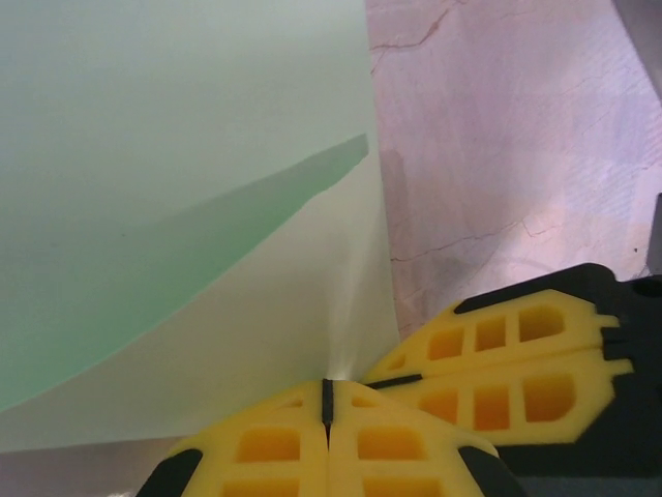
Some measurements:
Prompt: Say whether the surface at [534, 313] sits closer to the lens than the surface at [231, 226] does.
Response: No

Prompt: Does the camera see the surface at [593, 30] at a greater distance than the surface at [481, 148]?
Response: Yes

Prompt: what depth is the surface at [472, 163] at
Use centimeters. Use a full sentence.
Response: In camera coordinates, the surface at [472, 163] has a depth of 12.1cm.

